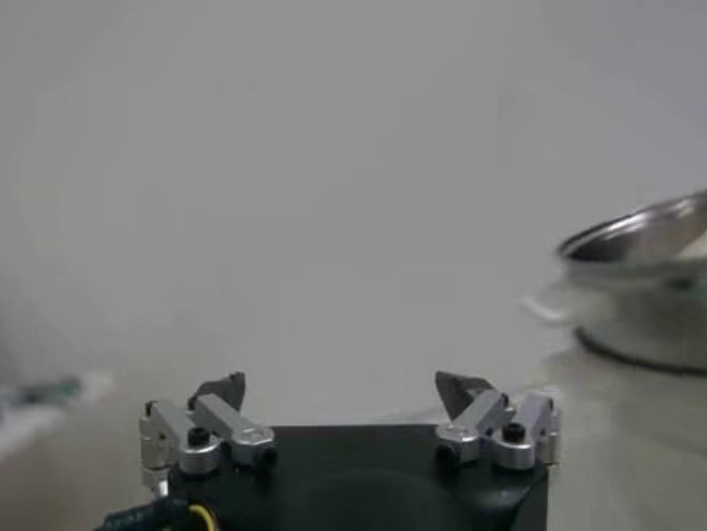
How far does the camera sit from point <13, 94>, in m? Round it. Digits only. 0.63
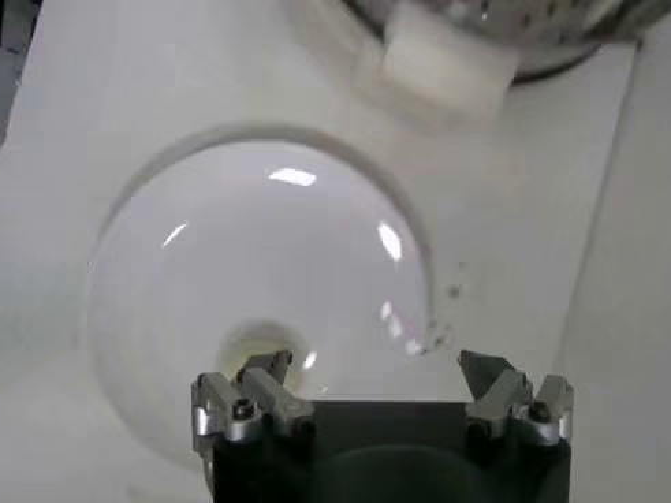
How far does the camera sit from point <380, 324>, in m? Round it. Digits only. 0.45
